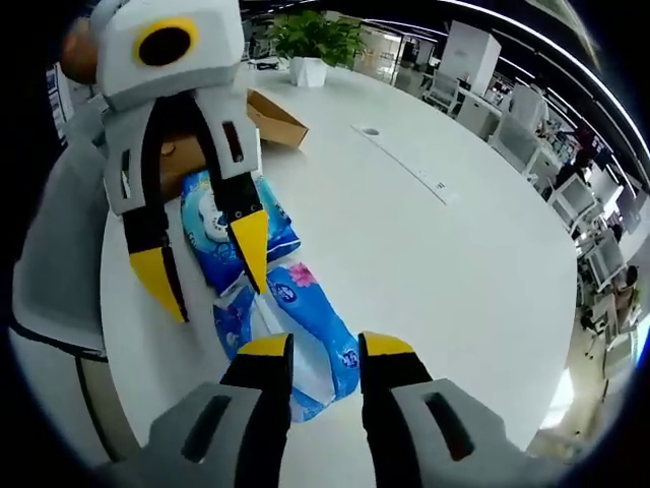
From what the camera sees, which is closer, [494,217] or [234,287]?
[234,287]

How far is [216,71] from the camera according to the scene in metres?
0.07

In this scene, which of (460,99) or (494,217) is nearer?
(494,217)

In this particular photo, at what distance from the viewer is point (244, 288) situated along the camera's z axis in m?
0.17

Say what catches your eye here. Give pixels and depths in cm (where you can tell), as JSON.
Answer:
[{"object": "potted plant", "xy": [316, 41]}, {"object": "grey chair", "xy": [50, 255]}, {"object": "brown cardboard shoe box", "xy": [272, 116]}, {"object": "pack", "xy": [295, 305], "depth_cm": 15.8}]

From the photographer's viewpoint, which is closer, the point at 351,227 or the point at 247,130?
the point at 247,130

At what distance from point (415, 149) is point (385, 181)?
0.18m

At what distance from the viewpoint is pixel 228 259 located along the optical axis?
20.0 centimetres

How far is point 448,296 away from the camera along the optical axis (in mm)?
235

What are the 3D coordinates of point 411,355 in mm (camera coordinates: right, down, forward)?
(37, 50, 79)

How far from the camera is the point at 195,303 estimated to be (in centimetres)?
19.7

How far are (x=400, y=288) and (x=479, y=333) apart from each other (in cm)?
13.3

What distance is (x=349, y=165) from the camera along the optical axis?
36.4 centimetres

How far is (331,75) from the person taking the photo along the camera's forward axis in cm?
86.1

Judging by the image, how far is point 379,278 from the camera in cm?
24.1

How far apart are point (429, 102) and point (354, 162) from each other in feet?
10.97

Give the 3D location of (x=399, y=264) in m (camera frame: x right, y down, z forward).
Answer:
(0.091, 0.030, 0.255)

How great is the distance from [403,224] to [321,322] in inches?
8.02
